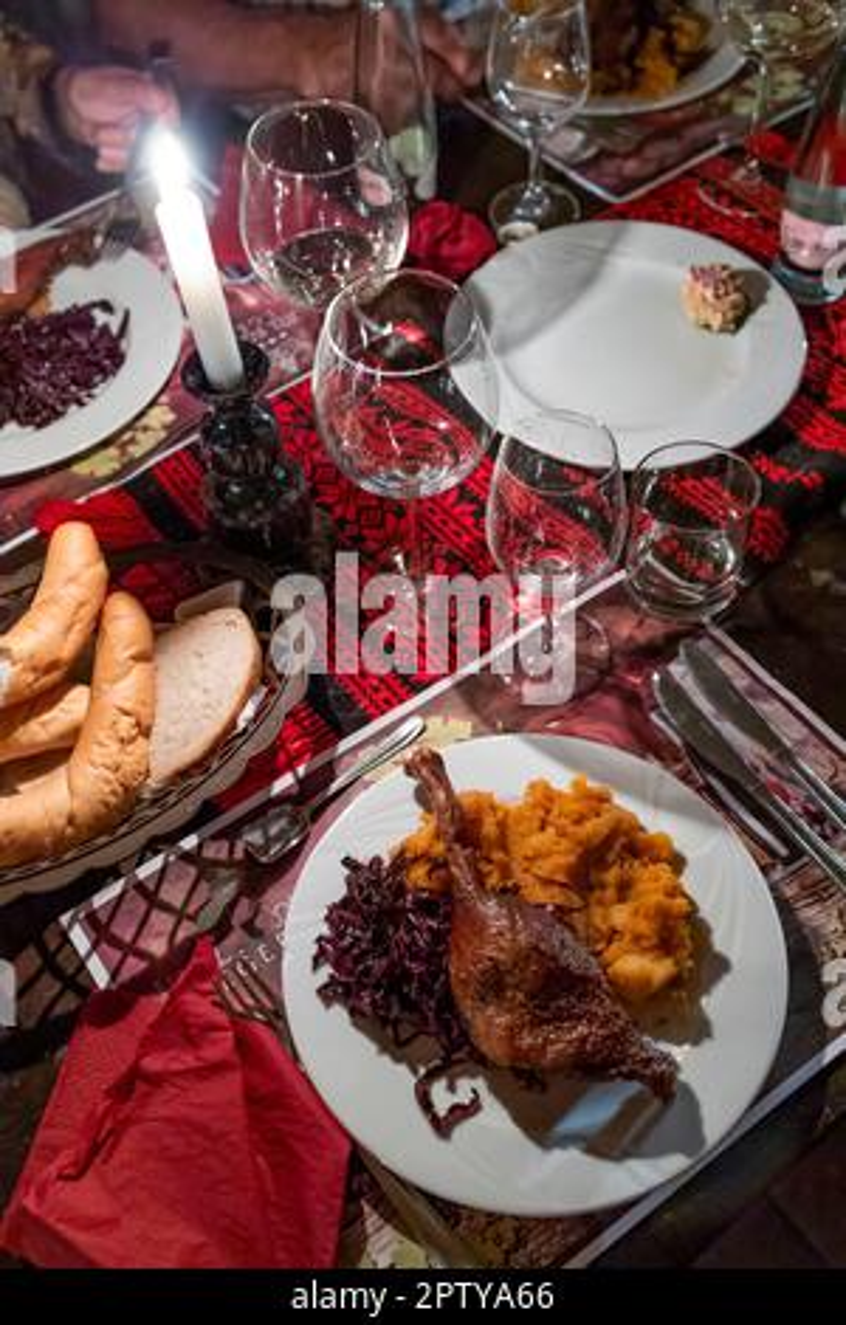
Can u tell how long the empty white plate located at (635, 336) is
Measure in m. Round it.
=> 0.23 m
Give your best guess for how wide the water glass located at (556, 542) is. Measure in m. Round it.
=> 0.08 m
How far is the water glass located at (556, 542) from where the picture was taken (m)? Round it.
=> 1.13 m
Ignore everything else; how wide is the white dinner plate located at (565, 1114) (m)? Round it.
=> 0.24 m
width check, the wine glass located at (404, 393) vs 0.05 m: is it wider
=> yes
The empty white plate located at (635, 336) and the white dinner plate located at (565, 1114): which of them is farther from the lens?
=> the empty white plate
